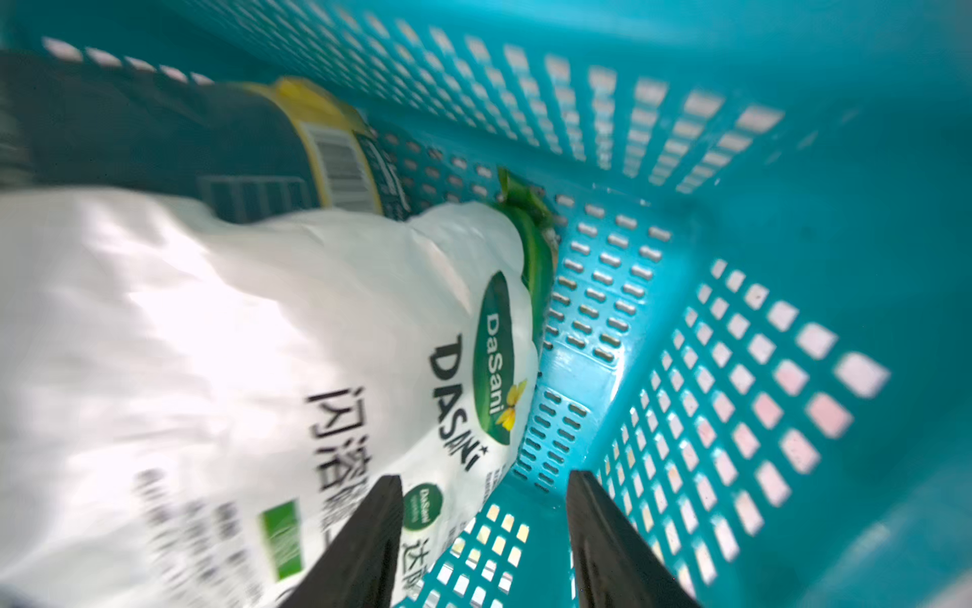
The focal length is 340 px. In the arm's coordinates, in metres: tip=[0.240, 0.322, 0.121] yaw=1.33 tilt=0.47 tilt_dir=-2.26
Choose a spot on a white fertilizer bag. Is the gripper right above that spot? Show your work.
White fertilizer bag: pixel (210, 342)
Where the gripper would land: (564, 346)
Error right in the image ≈ -0.052 m
Error up in the image ≈ 0.045 m
Image right, in the arm's axes = (cos(yaw), sin(yaw)) = (cos(1.33), sin(1.33)) = (0.238, 0.971)
Image up, in the arm's axes = (-sin(yaw), cos(yaw)) = (-0.971, 0.238)
Move = error right · image right + error up · image up = -0.052 · (0.238, 0.971) + 0.045 · (-0.971, 0.238) = (-0.056, -0.040) m
Target = tip + move = (0.240, 0.322) + (-0.056, -0.040) = (0.184, 0.282) m
Distance to move = √((-0.056)² + (-0.040)²) = 0.069 m
Lined up (within 0.02 m)? 0.069 ≥ 0.02, so no
